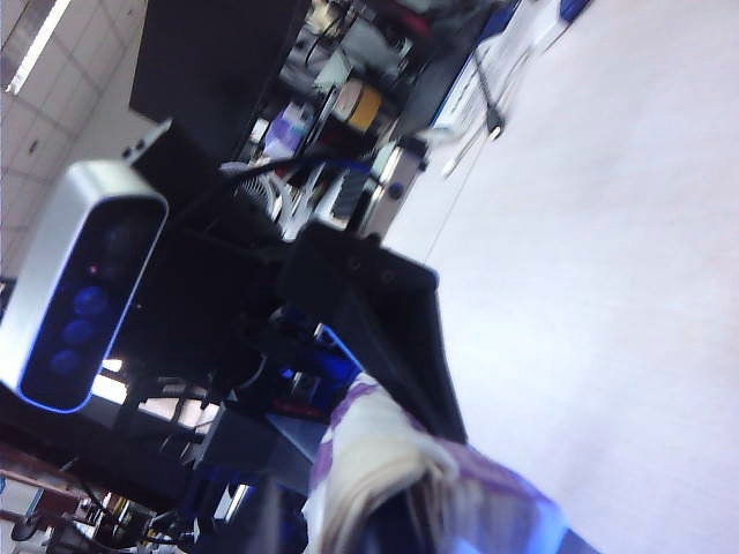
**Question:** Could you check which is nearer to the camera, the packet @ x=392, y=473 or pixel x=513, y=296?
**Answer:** the packet @ x=392, y=473

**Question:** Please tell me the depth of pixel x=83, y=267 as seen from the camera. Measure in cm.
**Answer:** about 14.8 centimeters

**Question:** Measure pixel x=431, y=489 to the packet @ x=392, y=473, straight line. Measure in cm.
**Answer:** about 0.7 centimeters

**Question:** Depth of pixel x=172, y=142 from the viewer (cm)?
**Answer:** about 22.1 centimeters

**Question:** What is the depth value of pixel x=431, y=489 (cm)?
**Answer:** about 8.7 centimeters

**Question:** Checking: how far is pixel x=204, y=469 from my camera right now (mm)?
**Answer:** about 183 millimeters

